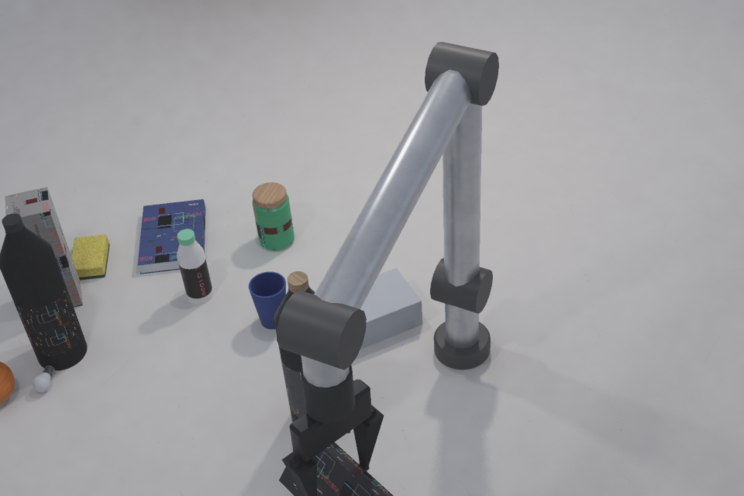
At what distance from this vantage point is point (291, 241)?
202.4cm

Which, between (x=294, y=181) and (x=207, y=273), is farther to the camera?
(x=294, y=181)

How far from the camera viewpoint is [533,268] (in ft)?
6.364

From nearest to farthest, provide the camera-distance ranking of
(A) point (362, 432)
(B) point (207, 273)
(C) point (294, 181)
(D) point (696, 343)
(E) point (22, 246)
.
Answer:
(A) point (362, 432), (E) point (22, 246), (D) point (696, 343), (B) point (207, 273), (C) point (294, 181)

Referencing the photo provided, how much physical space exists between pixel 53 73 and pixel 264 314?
1.092m

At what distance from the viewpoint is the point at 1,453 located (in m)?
1.694

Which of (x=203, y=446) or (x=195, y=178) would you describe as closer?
(x=203, y=446)

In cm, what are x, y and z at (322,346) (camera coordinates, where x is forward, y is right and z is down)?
(118.6, -5.7, 11.3)

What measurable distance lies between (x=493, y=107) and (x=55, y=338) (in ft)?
3.594

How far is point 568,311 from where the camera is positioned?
6.073 feet

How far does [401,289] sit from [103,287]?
0.578 meters

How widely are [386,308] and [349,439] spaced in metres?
0.249

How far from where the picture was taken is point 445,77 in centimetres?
139.6

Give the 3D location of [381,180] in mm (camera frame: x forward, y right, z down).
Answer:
(1314, 12, -86)

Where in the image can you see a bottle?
(40,296)

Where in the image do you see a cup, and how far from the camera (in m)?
(267, 295), 1.873 m

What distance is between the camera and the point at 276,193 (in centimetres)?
195.9

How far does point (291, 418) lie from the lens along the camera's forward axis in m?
1.710

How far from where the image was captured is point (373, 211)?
4.200 ft
